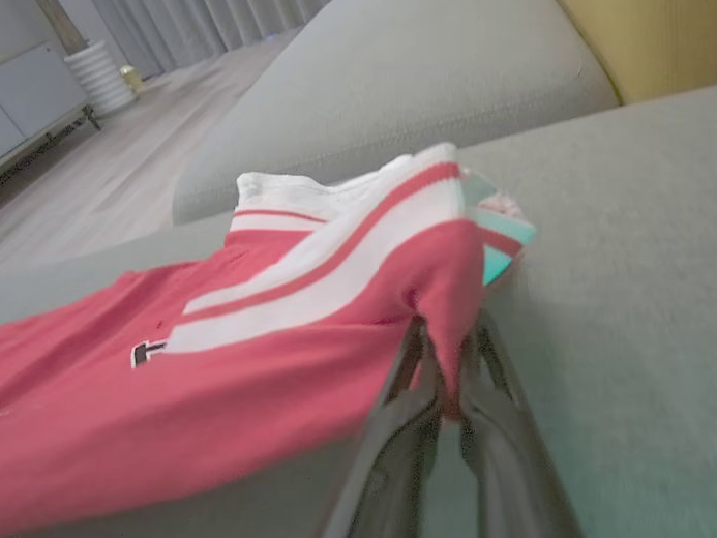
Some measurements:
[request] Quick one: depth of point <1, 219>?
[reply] 234.0 cm
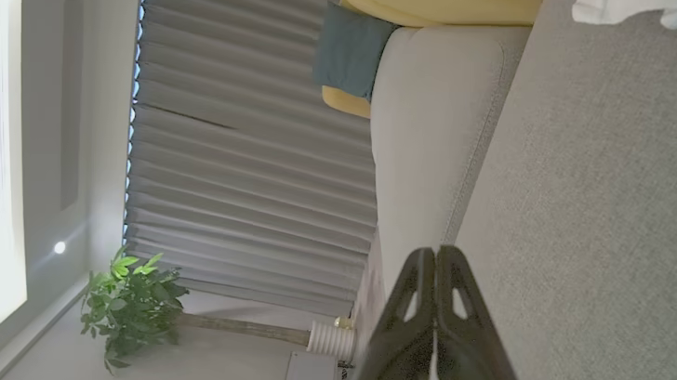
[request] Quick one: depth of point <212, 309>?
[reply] 423.1 cm
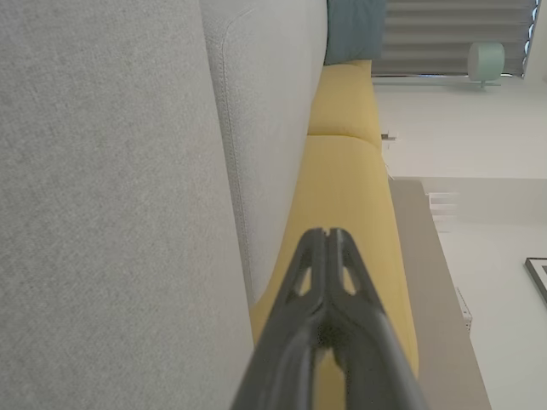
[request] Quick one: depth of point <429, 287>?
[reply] 136.3 cm
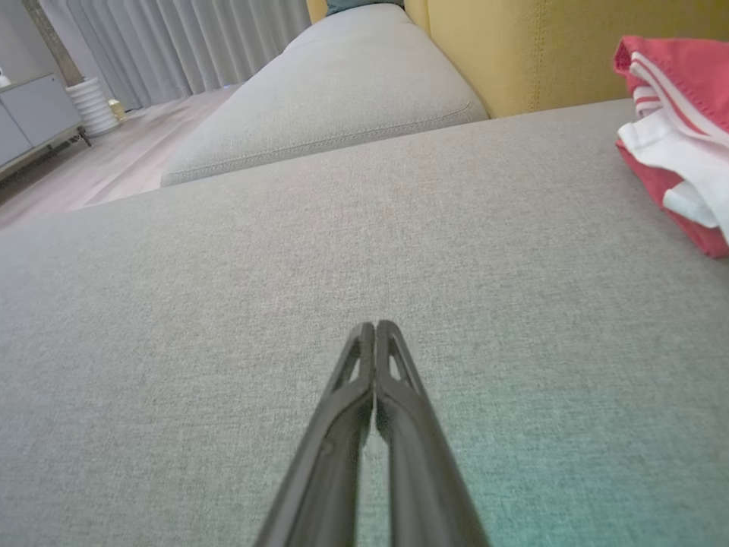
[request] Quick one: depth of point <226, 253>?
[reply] 25.5 cm
